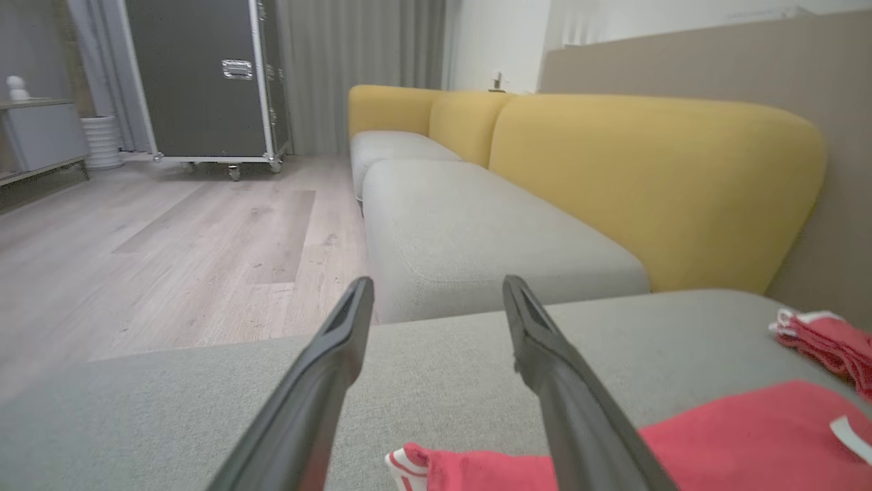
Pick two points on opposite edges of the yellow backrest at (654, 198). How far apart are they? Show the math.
Actual size ≈ 45.4 cm
Opposite edges: (650, 281), (661, 98)
Size in the image = √((661 − 650)² + (281 − 98)²) = 183 px
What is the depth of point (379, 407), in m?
0.29
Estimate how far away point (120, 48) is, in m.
2.51
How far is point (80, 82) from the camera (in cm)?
212.4
